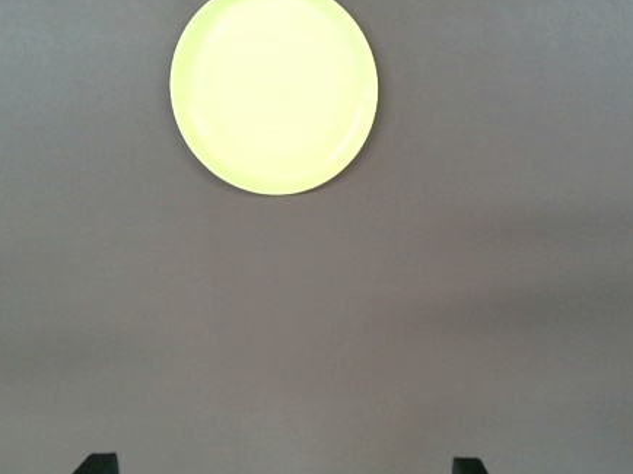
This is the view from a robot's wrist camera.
the spot at <187, 19> depth estimate:
51.3 centimetres
the spot at <143, 204> observed depth:
55.3 centimetres
the spot at <382, 234> observed depth:
56.0 centimetres
estimated depth of the spot at <80, 385>:
59.9 centimetres
depth reading for the spot at <285, 461>:
62.2 centimetres
camera range to the spot at <18, 425>:
61.0 centimetres
distance from camera to the spot at <99, 390>:
60.0 centimetres
